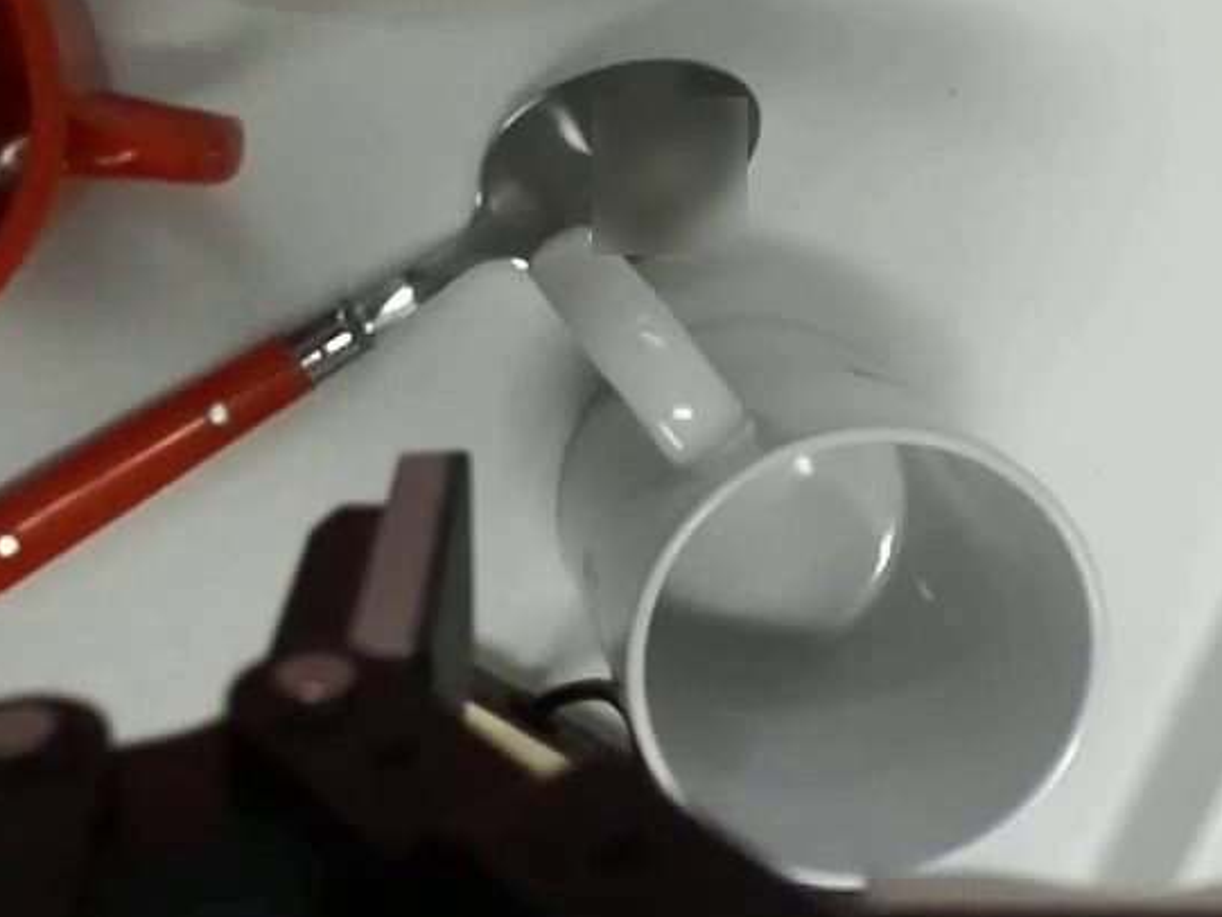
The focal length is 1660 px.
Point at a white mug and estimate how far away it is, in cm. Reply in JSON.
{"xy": [836, 570], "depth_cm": 37.6}
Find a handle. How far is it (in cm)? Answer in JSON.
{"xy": [93, 484], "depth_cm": 33.7}
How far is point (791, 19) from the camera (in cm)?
35.3
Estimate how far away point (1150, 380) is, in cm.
38.1
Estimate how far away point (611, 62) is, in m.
0.35
